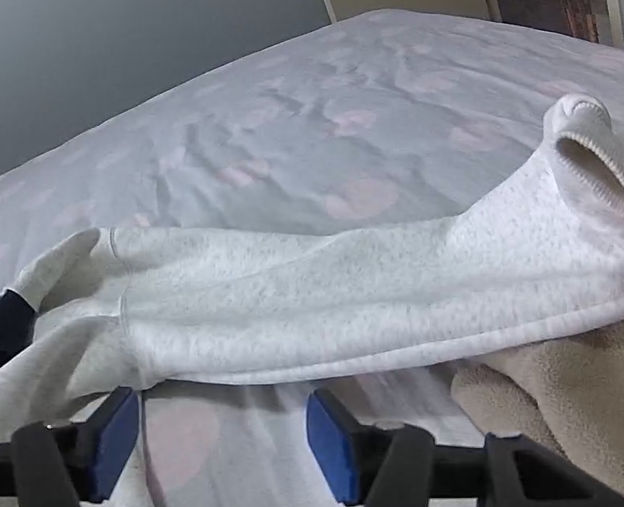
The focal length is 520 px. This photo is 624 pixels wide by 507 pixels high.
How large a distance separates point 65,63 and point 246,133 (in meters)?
1.310

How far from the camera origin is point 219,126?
2.729ft

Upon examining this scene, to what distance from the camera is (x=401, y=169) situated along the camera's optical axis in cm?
54.0

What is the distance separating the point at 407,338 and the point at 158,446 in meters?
0.179

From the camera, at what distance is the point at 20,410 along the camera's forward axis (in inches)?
13.25

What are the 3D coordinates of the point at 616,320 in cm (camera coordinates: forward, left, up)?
(23.4, -15.5, -3.1)

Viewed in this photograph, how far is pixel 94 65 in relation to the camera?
1720 millimetres

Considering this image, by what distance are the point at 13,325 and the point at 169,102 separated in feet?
2.502

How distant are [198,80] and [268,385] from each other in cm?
97.0

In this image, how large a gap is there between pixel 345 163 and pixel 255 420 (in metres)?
0.338

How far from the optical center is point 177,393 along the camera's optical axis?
1.197 feet

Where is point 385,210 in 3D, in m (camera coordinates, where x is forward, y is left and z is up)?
(0.485, -0.068, 0.040)

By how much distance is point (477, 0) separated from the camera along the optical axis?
6.707 ft

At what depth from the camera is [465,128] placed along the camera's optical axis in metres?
0.570

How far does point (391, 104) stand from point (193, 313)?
44.0cm

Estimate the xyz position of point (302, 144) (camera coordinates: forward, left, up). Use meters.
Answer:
(0.666, 0.010, 0.138)

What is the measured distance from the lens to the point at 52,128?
1754 mm

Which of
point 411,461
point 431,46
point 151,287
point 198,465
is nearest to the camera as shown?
point 411,461

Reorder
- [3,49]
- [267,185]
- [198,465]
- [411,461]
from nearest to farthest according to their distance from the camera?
[411,461] < [198,465] < [267,185] < [3,49]

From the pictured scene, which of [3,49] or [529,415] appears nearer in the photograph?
[529,415]

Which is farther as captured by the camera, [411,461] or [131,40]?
[131,40]

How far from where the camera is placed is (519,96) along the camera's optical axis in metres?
0.598

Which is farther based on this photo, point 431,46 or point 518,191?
point 431,46
